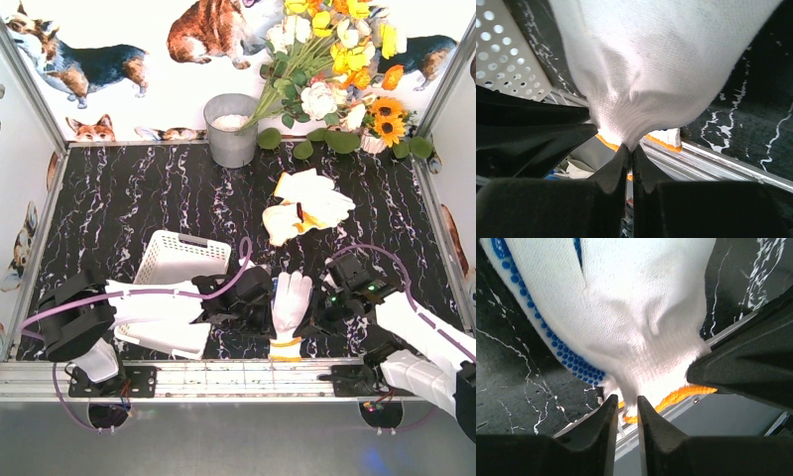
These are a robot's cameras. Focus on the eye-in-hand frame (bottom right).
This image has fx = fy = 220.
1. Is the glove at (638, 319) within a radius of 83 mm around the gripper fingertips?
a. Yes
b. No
a. Yes
